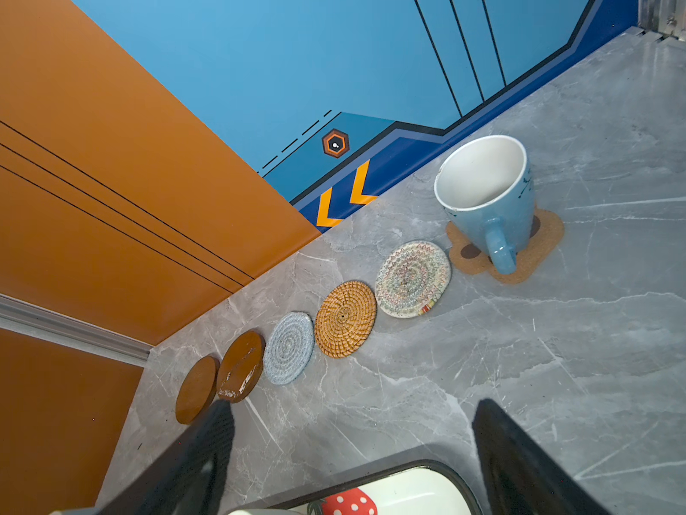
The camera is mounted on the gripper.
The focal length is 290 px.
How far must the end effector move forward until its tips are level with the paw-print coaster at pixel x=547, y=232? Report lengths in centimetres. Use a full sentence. Only counting the approach direction, the paw-print coaster at pixel x=547, y=232 is forward of the fingertip plane by 21.8 cm.
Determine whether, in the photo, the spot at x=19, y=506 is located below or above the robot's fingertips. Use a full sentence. In the photo, the spot at x=19, y=506 is below the robot's fingertips.
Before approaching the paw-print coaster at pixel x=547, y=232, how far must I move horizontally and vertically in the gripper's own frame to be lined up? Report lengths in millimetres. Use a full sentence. The in-plane displacement from the gripper axis to the paw-print coaster at pixel x=547, y=232 amounts to 206 mm to the right and 36 mm down.
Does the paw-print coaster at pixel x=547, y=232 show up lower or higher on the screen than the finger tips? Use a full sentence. The paw-print coaster at pixel x=547, y=232 is higher in the image.
